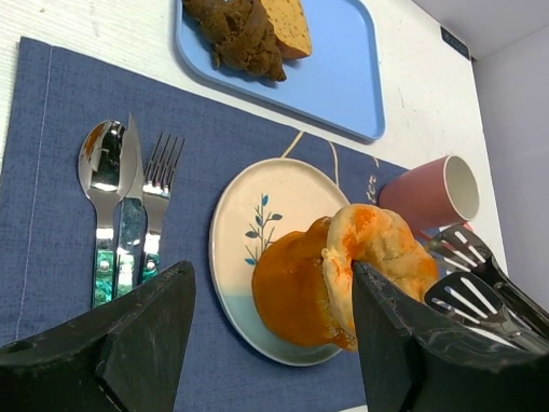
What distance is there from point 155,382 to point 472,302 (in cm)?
28.5

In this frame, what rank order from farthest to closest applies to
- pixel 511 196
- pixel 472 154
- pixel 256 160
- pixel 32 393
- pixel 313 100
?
pixel 511 196
pixel 472 154
pixel 313 100
pixel 256 160
pixel 32 393

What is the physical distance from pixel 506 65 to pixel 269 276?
2.606 feet

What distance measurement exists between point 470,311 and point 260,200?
212 millimetres

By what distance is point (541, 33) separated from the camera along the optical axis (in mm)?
835

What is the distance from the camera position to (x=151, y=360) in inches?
3.99

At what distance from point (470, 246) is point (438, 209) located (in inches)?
5.19

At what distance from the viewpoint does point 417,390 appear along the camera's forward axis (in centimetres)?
7.2

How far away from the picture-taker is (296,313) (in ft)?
1.147

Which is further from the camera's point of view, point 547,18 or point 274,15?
point 547,18

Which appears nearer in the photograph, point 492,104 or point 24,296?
point 24,296

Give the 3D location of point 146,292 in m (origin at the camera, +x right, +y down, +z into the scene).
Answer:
(-0.033, 0.022, 0.108)

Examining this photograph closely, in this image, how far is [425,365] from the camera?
69 mm

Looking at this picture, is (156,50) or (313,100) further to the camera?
(313,100)

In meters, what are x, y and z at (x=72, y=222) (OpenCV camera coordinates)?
(-0.145, 0.012, 0.307)

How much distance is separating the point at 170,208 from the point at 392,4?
56.6 centimetres

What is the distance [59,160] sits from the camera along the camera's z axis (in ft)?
1.024

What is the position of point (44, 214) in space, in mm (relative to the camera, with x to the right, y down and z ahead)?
(-159, 6, 296)

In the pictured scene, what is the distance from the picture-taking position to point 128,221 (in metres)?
0.331

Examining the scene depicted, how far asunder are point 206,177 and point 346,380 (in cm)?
25.4

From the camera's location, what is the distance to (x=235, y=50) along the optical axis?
419 millimetres

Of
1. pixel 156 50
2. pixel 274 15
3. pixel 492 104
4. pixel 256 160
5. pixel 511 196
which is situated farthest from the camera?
pixel 492 104

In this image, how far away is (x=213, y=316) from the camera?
1.174ft
